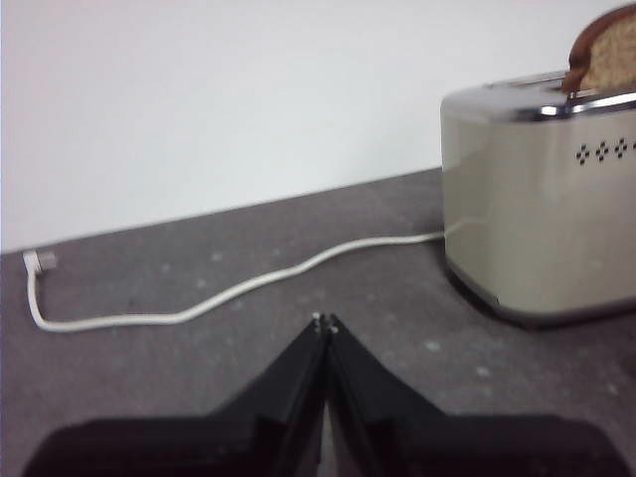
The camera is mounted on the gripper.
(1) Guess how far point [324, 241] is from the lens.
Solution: 593 mm.
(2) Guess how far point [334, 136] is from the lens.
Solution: 779 mm.
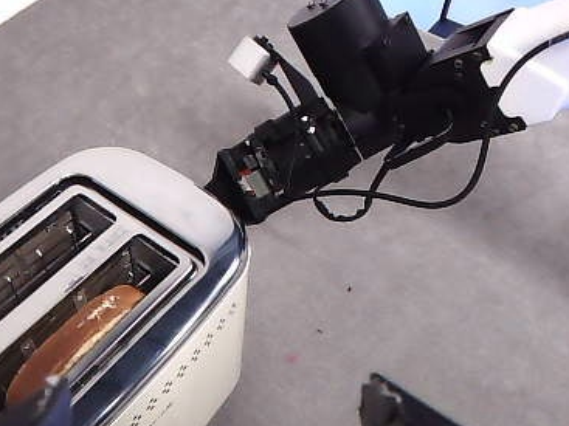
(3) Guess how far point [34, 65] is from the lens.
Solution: 802 mm.
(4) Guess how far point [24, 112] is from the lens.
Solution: 750 mm.
